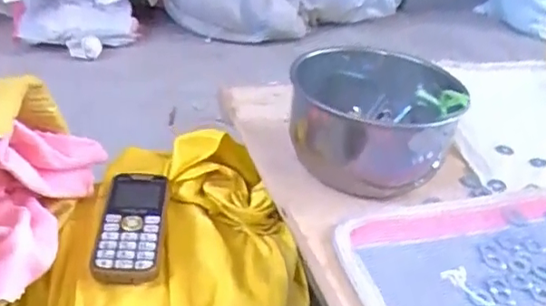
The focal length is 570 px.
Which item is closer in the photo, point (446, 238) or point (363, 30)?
point (446, 238)

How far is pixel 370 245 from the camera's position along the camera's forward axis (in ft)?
1.514

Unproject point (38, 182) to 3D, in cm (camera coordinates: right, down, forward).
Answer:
(-21.1, 2.6, 51.1)

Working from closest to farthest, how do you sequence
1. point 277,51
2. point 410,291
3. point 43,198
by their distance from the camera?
point 410,291 < point 43,198 < point 277,51

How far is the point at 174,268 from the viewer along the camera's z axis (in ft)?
1.681

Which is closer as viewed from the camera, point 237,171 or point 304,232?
point 304,232

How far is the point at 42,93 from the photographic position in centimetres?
51.0

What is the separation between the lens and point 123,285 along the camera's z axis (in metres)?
0.479

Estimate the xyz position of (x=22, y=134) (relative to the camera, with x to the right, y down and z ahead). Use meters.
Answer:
(-0.215, -0.016, 0.488)

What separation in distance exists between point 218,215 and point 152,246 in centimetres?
10.4

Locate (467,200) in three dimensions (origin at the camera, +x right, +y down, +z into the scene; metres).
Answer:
(0.185, 0.045, 0.541)

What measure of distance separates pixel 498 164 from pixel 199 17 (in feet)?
5.137

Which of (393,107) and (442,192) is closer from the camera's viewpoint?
(442,192)

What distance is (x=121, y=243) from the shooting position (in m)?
0.501

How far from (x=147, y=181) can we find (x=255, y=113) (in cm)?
15.7

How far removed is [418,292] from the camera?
42.6 centimetres

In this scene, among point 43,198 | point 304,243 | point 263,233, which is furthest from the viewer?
point 263,233

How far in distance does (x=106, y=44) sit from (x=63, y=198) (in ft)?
4.394

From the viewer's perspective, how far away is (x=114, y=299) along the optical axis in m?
0.474

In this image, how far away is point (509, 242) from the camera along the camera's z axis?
0.496 m

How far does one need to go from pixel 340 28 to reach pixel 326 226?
2453 mm

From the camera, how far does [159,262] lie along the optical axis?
0.488 meters

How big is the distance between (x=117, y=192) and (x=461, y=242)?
0.322 m
